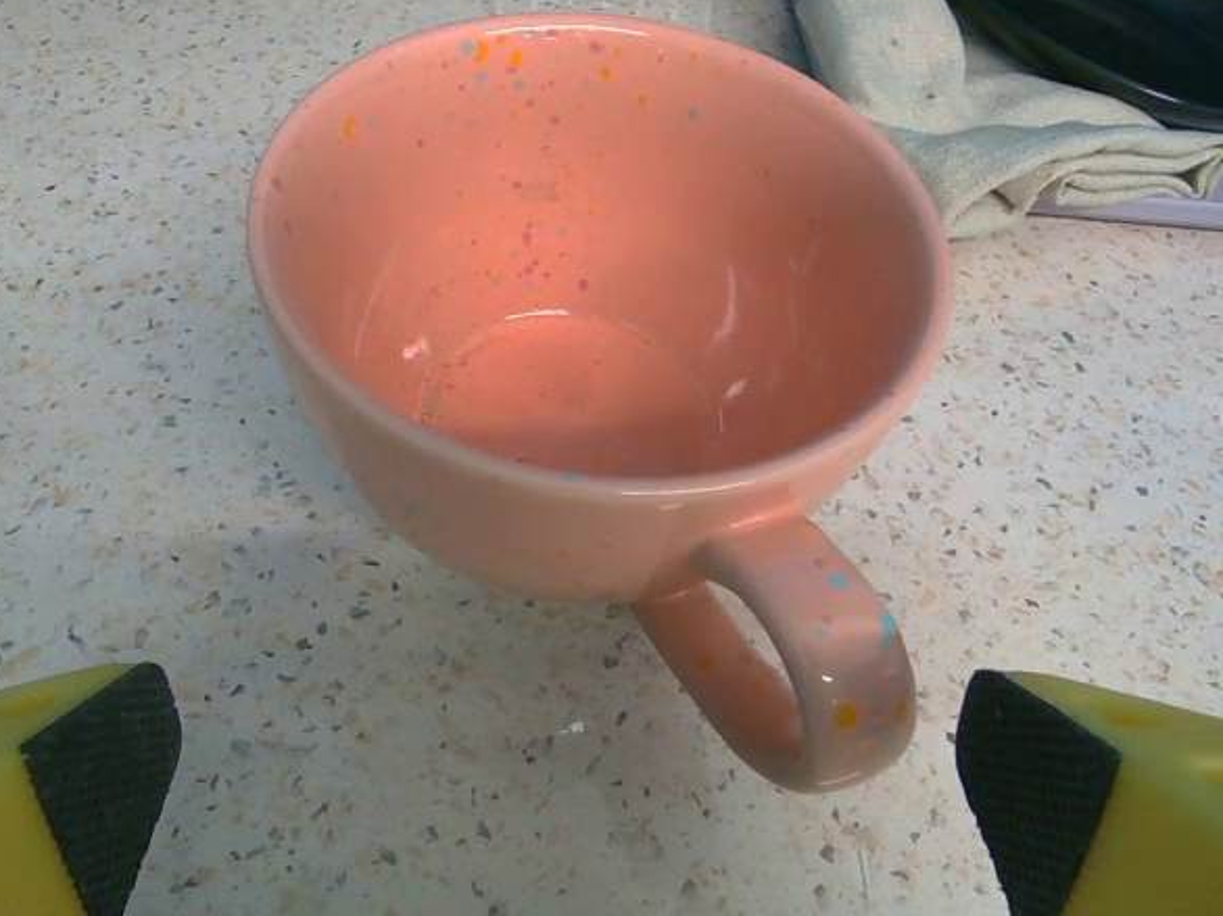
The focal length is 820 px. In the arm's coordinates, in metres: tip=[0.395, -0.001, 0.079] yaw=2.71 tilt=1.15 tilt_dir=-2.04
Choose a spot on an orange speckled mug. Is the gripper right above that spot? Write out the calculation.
Orange speckled mug: at (597, 311)
Spot straight below the gripper: (530, 839)
Offset right in the picture ~ 0.011 m
Offset up in the picture ~ 0.112 m
Picture right, in the arm's axes = (cos(yaw), sin(yaw)) = (cos(2.71), sin(2.71)) = (-0.908, 0.418)
Picture up, in the arm's axes = (-sin(yaw), cos(yaw)) = (-0.418, -0.908)
Move = offset right * picture right + offset up * picture up = 0.011 * (-0.908, 0.418) + 0.112 * (-0.418, -0.908) = (-0.057, -0.097) m
New position = tip + move = (0.395, -0.001) + (-0.057, -0.097) = (0.338, -0.098) m
Length of the move = sqrt((-0.057)**2 + (-0.097)**2) = 0.113 m
Lined up (within 0.02 m)? 0.113 >= 0.02, so no
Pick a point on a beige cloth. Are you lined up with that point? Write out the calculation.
Beige cloth: at (929, 63)
Spot straight below the gripper: (530, 839)
Offset right in the picture ~ 0.118 m
Offset up in the picture ~ 0.221 m
Picture right, in the arm's axes = (cos(yaw), sin(yaw)) = (cos(2.71), sin(2.71)) = (-0.908, 0.418)
Picture up, in the arm's axes = (-sin(yaw), cos(yaw)) = (-0.418, -0.908)
Move = offset right * picture right + offset up * picture up = 0.118 * (-0.908, 0.418) + 0.221 * (-0.418, -0.908) = (-0.200, -0.151) m
New position = tip + move = (0.395, -0.001) + (-0.200, -0.151) = (0.195, -0.152) m
Length of the move = sqrt((-0.200)**2 + (-0.151)**2) = 0.251 m
Lined up (within 0.02 m)? 0.251 >= 0.02, so no
